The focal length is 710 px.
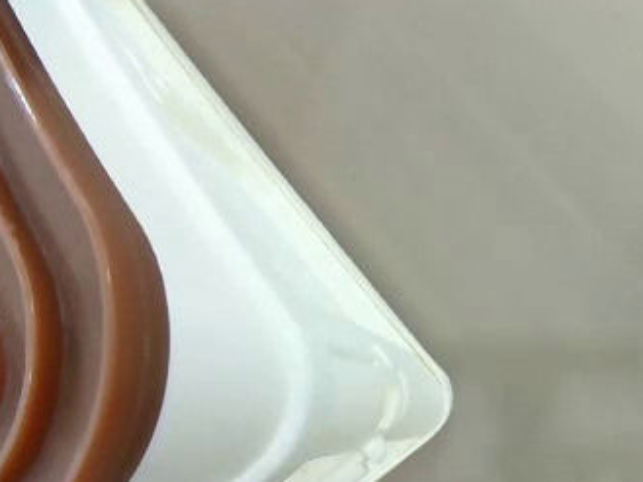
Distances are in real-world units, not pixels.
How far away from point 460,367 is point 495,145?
0.276ft

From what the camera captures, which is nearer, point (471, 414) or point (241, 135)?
point (471, 414)

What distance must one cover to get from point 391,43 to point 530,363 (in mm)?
139

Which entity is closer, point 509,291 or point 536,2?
point 509,291

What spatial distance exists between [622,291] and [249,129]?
161mm

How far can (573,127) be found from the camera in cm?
25.1

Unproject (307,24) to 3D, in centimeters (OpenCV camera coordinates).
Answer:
(-0.8, -9.3, 29.7)

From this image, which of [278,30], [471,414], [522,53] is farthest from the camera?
[278,30]

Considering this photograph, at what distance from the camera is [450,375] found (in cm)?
24.3

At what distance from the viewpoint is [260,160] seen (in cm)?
28.0

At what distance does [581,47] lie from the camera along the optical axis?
257 mm

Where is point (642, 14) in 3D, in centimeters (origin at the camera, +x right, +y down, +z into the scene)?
(12.3, -9.4, 25.3)

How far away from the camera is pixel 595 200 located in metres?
0.242

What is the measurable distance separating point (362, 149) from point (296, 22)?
70 millimetres

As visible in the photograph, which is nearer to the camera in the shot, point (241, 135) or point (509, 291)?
point (509, 291)

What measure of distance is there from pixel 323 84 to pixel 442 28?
53 millimetres

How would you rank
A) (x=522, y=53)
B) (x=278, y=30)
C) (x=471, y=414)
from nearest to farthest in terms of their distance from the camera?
(x=471, y=414) < (x=522, y=53) < (x=278, y=30)

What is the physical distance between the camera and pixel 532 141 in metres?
0.254

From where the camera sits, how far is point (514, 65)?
0.865 feet

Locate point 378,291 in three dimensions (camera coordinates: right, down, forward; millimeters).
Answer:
(21, 18, 258)

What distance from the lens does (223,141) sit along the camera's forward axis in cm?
27.9

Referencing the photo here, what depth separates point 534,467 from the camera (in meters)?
0.226

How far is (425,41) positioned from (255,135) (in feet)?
0.257
